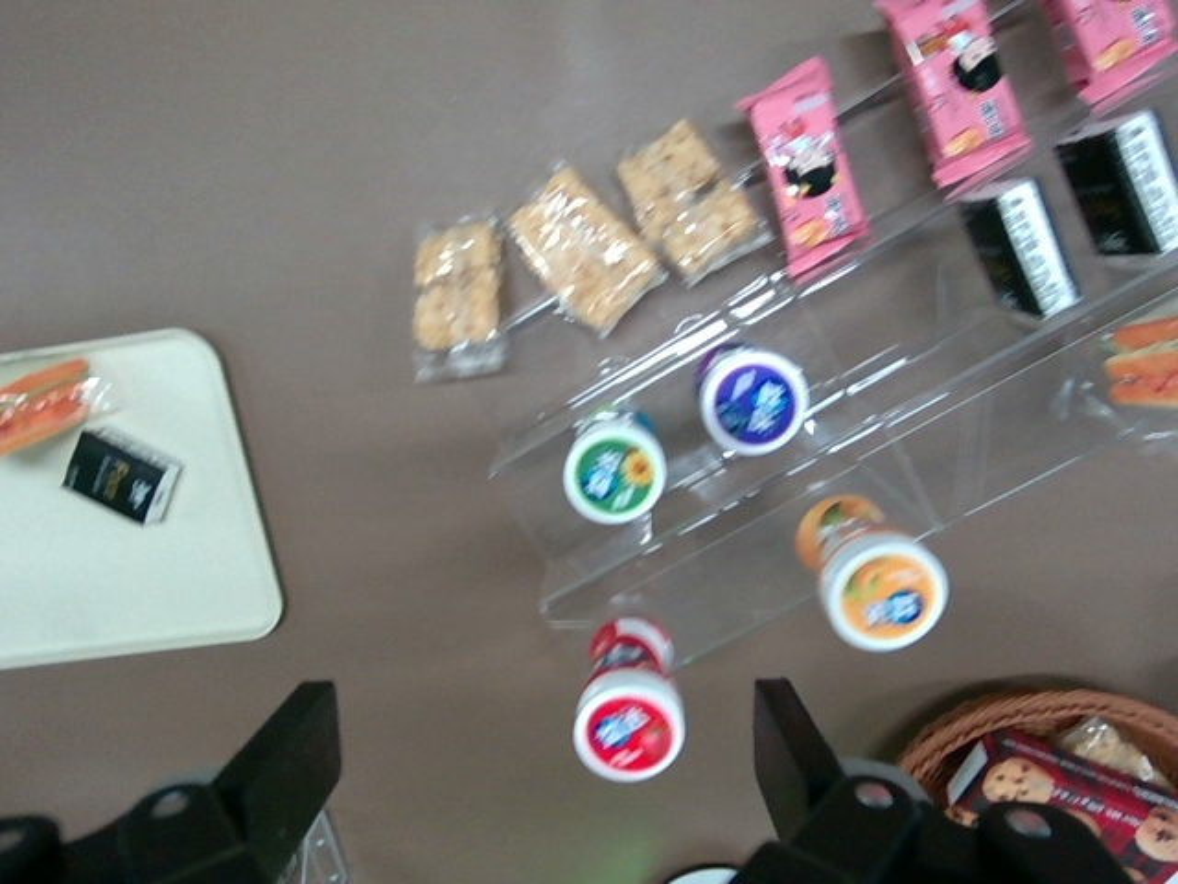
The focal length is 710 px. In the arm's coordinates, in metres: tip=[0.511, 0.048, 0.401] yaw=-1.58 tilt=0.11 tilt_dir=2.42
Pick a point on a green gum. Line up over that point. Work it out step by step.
Green gum: pixel (615, 470)
Going straight down, the gripper lands at: (612, 448)
Offset right in the picture ≈ 0.002 m
Offset up in the picture ≈ -0.012 m
Picture right, in the arm's axes = (cos(yaw), sin(yaw)) = (cos(-1.58), sin(-1.58)) = (-0.009, -1.000)
Picture up, in the arm's axes = (-sin(yaw), cos(yaw)) = (1.000, -0.009)
Move = offset right × picture right + offset up × picture up = 0.002 × (-0.009, -1.000) + (-0.012) × (1.000, -0.009) = (-0.012, -0.002) m
New position = tip + move = (0.511, 0.048) + (-0.012, -0.002) = (0.499, 0.046) m
Length of the move = √((-0.012)² + (-0.002)²) = 0.012 m
Already lined up (within 0.02 m)? 0.012 < 0.02, so yes
